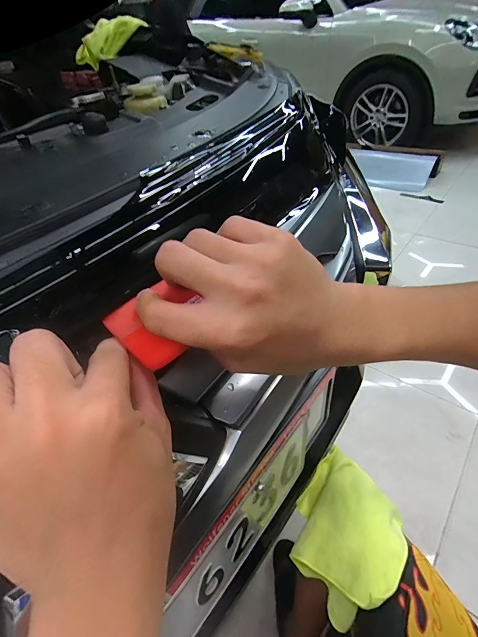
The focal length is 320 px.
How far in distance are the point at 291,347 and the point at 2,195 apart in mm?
300

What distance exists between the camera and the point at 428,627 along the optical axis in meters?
0.41

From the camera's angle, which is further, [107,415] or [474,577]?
[474,577]

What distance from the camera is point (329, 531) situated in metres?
0.50

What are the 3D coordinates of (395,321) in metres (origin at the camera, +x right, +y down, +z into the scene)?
(0.106, 0.002, 0.218)

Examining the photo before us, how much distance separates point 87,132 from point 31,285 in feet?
1.06

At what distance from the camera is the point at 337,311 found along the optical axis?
21.1cm

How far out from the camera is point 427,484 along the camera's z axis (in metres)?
1.06

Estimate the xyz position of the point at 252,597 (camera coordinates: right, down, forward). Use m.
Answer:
(0.036, 0.746, 0.863)

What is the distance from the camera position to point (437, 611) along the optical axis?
426 millimetres

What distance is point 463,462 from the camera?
3.481 ft

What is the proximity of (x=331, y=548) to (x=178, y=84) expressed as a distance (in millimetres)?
811

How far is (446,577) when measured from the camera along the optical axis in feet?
2.77

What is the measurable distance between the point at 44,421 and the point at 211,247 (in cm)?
11.9

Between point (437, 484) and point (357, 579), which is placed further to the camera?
point (437, 484)

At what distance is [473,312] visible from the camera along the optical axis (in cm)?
22.5

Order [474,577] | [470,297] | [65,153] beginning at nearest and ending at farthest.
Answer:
[470,297], [65,153], [474,577]

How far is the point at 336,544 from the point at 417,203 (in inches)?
101.22

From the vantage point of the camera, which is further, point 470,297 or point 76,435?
point 470,297

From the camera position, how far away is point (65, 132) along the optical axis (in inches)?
17.40

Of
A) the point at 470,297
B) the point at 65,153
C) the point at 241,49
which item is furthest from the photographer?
the point at 241,49

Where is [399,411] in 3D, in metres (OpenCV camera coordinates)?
(0.564, 0.325, 1.133)

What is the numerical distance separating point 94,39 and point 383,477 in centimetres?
157.4
